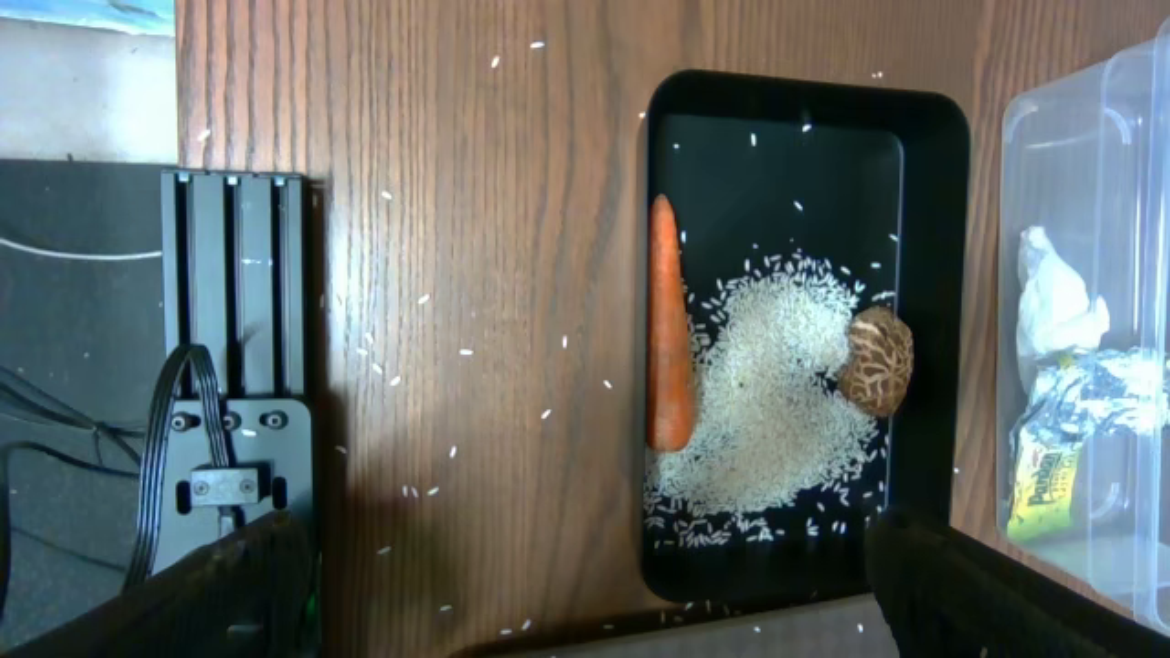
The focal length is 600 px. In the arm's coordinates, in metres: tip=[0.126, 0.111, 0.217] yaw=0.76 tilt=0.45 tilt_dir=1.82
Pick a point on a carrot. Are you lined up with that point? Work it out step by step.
Carrot: pixel (671, 377)
Going straight down, the gripper lands at: (489, 363)
Offset right in the picture ≈ 0.092 m
Offset up in the picture ≈ -0.005 m
Picture right, in the arm's axes = (cos(yaw), sin(yaw)) = (cos(0.76), sin(0.76)) = (0.725, 0.689)
Picture up, in the arm's axes = (-sin(yaw), cos(yaw)) = (-0.689, 0.725)
Move = offset right × picture right + offset up × picture up = 0.092 × (0.725, 0.689) + (-0.005) × (-0.689, 0.725) = (0.070, 0.060) m
Goal = tip + move = (0.126, 0.111) + (0.070, 0.060) = (0.196, 0.171) m
Length of the move = √(0.070² + 0.060²) = 0.092 m
Lined up (within 0.02 m)? 0.092 ≥ 0.02, so no
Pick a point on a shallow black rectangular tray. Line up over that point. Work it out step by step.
Shallow black rectangular tray: pixel (761, 143)
Going straight down, the gripper lands at: (489, 363)
Offset right in the picture ≈ 0.152 m
Offset up in the picture ≈ 0.123 m
Picture right, in the arm's axes = (cos(yaw), sin(yaw)) = (cos(0.76), sin(0.76)) = (0.725, 0.689)
Picture up, in the arm's axes = (-sin(yaw), cos(yaw)) = (-0.689, 0.725)
Move = offset right × picture right + offset up × picture up = 0.152 × (0.725, 0.689) + 0.123 × (-0.689, 0.725) = (0.025, 0.194) m
Goal = tip + move = (0.126, 0.111) + (0.025, 0.194) = (0.151, 0.305) m
Length of the move = √(0.025² + 0.194²) = 0.196 m
Lined up before moving (within 0.02 m)? 0.196 ≥ 0.02, so no
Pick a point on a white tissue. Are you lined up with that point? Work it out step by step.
White tissue: pixel (1063, 322)
Going straight down, the gripper lands at: (489, 363)
Offset right in the picture ≈ 0.347 m
Offset up in the picture ≈ 0.023 m
Picture right, in the arm's axes = (cos(yaw), sin(yaw)) = (cos(0.76), sin(0.76)) = (0.725, 0.689)
Picture up, in the arm's axes = (-sin(yaw), cos(yaw)) = (-0.689, 0.725)
Move = offset right × picture right + offset up × picture up = 0.347 × (0.725, 0.689) + 0.023 × (-0.689, 0.725) = (0.236, 0.256) m
Goal = tip + move = (0.126, 0.111) + (0.236, 0.256) = (0.362, 0.367) m
Length of the move = √(0.236² + 0.256²) = 0.348 m
Lined up (within 0.02 m)? 0.348 ≥ 0.02, so no
